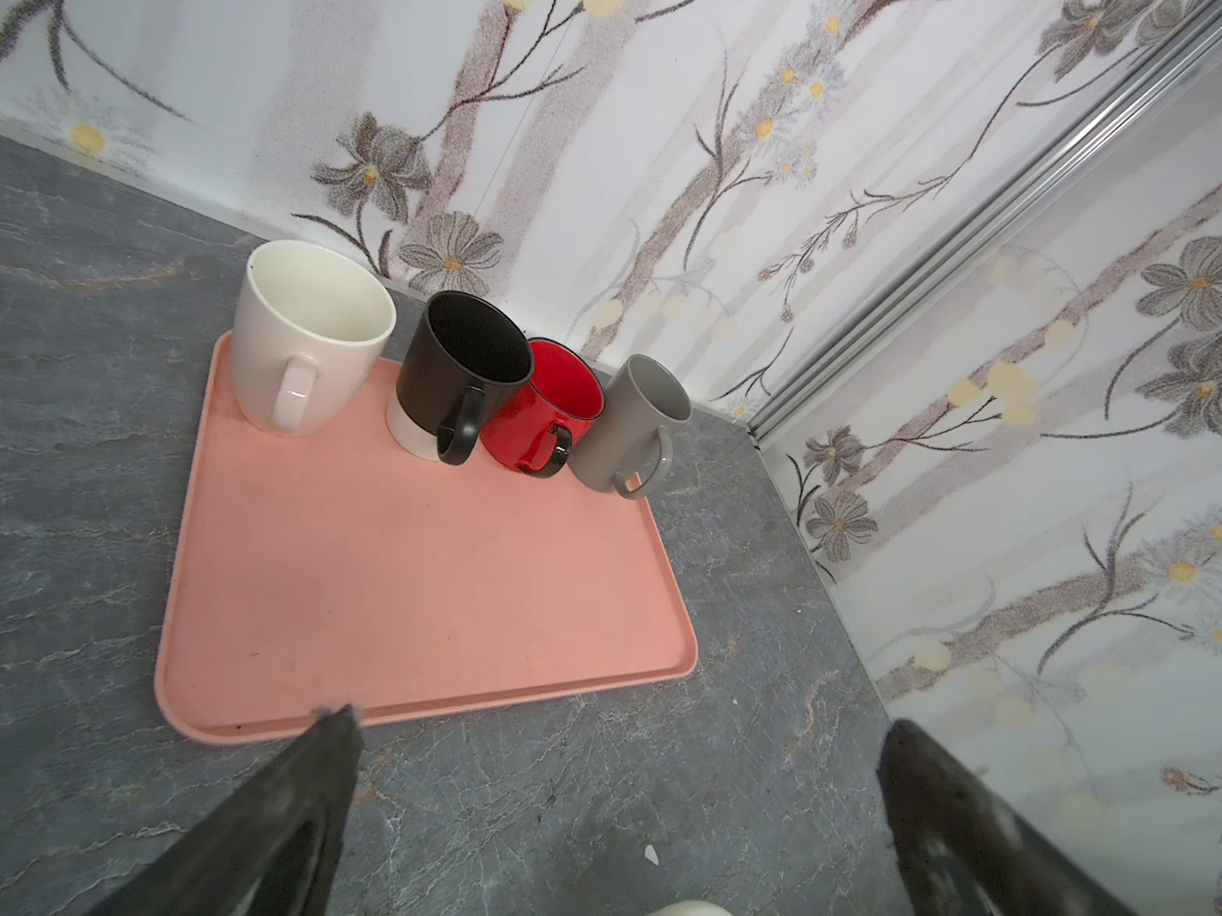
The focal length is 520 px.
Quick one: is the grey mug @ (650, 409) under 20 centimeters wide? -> yes
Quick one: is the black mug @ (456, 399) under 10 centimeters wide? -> yes
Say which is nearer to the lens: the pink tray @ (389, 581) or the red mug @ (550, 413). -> the pink tray
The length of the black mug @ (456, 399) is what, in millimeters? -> approx. 124 millimeters
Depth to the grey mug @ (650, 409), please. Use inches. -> approx. 18.3 inches
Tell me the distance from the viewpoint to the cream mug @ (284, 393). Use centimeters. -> approx. 27.7 centimeters
